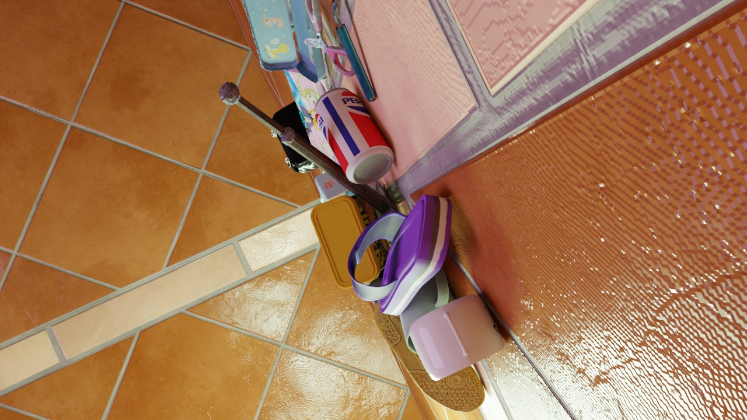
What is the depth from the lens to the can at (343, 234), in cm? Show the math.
Opposite edges: (334, 198), (368, 283)
Physical size across the view ≈ 14.1 cm
Size in the image = √((368 - 334)² + (283 - 198)²) = 92 px
Focal length ≈ 540 px
Distance = focal length × physical size / size in the image = 540 × 14.1 / 92 = 82.8 cm
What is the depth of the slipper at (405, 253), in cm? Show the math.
Opposite edges: (449, 199), (360, 298)
Physical size across the view ≈ 16.2 cm
Size in the image = √((449 - 360)² + (298 - 199)²) = 133 px
Distance = focal length × physical size / size in the image = 540 × 16.2 / 133 = 65.8 cm
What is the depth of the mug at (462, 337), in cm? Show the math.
Opposite edges: (417, 354), (491, 317)
Physical size across the view ≈ 9.2 cm
Size in the image = √((491 - 417)² + (354 - 317)²) = 83 px
Distance = focal length × physical size / size in the image = 540 × 9.2 / 83 = 59.9 cm
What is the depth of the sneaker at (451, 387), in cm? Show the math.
Opposite edges: (374, 320), (484, 396)
Physical size across the view ≈ 21.7 cm
Size in the image = √((484 - 374)² + (396 - 320)²) = 134 px
Distance = focal length × physical size / size in the image = 540 × 21.7 / 134 = 87.4 cm
